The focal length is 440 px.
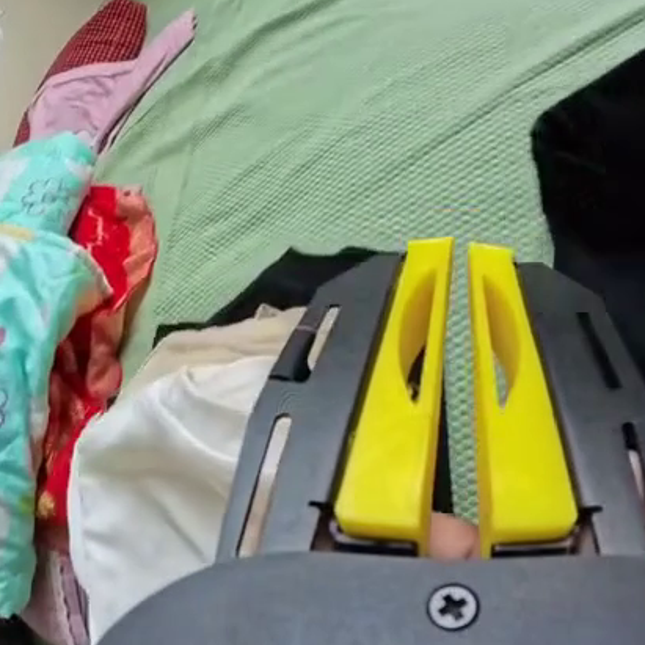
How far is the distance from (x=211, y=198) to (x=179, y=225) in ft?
0.146

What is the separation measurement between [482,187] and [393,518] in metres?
0.257

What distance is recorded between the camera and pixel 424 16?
344mm

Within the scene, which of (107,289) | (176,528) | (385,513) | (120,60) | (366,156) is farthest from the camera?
(120,60)

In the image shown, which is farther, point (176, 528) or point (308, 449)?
point (176, 528)

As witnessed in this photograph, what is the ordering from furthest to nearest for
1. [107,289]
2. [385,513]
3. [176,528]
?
[107,289] → [176,528] → [385,513]

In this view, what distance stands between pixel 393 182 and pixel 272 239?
0.111 m

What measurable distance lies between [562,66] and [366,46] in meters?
0.195

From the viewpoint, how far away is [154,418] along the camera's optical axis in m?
0.209

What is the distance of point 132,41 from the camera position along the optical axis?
25.18 inches

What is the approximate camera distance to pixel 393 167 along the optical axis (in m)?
0.314

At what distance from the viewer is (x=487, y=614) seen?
0.047m

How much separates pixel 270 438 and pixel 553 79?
1.038 feet

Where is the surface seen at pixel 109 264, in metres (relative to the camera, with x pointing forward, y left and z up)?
(0.459, 0.233, 0.055)

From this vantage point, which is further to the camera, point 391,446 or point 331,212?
point 331,212

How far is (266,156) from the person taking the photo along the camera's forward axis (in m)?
0.395

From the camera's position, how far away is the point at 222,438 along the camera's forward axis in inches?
7.32

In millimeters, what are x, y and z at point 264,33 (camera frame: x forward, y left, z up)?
(469, 91, 338)

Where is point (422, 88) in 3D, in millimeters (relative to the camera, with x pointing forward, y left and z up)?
(320, -73, 190)

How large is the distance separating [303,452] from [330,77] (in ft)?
1.300

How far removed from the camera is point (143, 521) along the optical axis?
22.8 cm

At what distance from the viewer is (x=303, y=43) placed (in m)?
0.424
